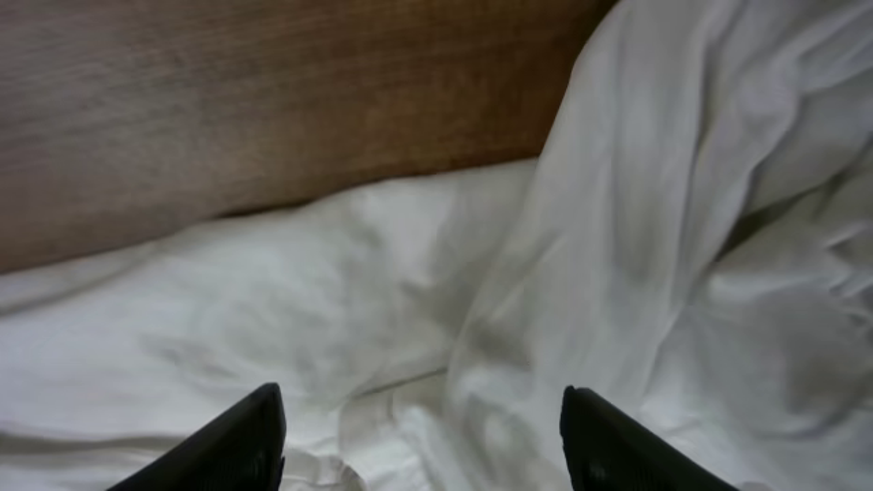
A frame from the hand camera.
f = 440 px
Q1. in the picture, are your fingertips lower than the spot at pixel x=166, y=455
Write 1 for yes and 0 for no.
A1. 0.

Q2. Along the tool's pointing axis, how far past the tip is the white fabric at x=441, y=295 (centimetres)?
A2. Roughly 6.4 cm ahead of the tips.

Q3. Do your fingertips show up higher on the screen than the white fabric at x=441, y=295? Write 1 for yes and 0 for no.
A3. 0.

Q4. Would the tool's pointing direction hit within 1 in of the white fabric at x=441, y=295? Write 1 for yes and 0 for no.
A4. 1

